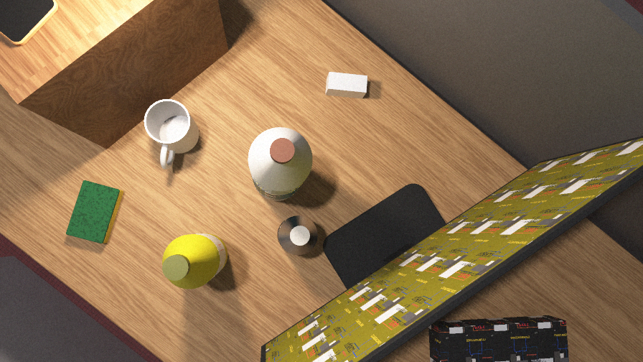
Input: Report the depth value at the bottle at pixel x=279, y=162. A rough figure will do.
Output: 62 cm
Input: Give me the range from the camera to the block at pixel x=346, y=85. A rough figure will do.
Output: 90 cm
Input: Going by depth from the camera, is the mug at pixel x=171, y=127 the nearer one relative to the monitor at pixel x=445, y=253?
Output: nope
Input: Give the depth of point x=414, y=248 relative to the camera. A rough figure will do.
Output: 79 cm
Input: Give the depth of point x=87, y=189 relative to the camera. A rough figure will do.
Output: 85 cm
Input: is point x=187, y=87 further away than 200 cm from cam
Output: nope
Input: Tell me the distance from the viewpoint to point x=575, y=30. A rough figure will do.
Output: 61 cm
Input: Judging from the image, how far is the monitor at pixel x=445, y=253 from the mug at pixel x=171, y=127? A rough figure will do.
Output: 53 cm
